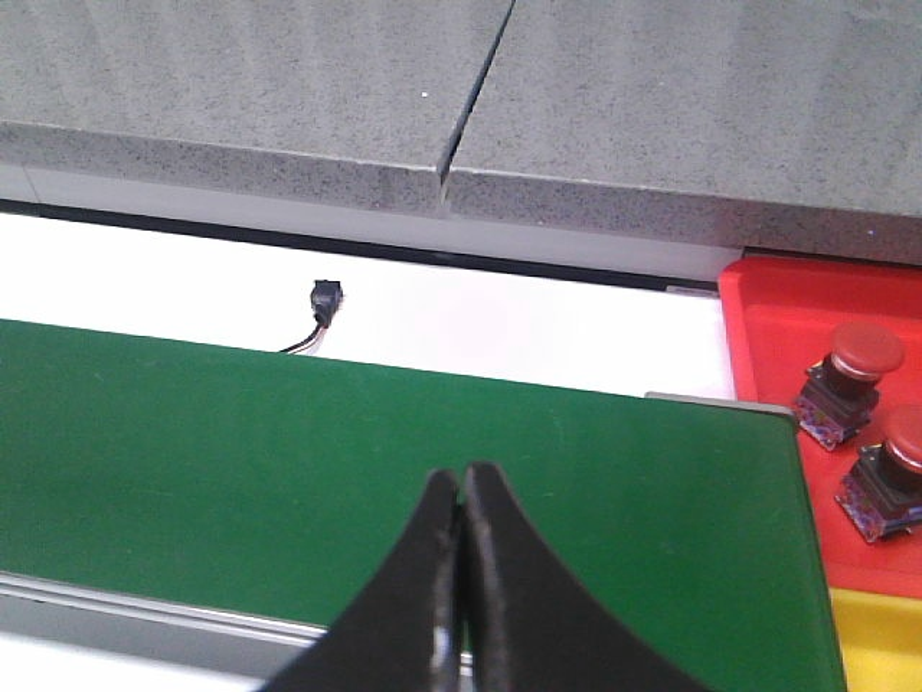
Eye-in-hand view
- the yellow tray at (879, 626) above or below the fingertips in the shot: Below
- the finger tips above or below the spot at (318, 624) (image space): Above
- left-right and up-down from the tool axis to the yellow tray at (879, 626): Right 0.200 m, down 0.185 m
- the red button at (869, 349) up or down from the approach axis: Down
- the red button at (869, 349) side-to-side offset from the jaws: Right 0.222 m
